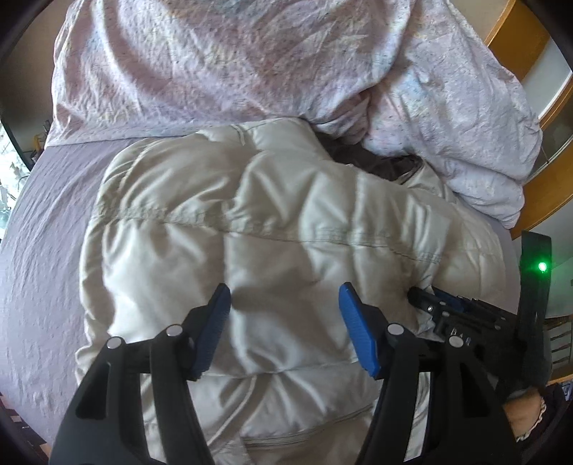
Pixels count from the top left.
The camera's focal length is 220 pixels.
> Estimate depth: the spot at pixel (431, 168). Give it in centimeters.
32.6 cm.
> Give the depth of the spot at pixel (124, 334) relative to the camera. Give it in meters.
0.111 m.
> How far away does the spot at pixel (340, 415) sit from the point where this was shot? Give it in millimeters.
126 mm.
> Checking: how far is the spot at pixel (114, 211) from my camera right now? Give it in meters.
0.132 m.
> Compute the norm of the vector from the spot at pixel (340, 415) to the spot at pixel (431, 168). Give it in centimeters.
40.2 cm.
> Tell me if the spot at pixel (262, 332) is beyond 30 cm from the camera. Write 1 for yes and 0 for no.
0
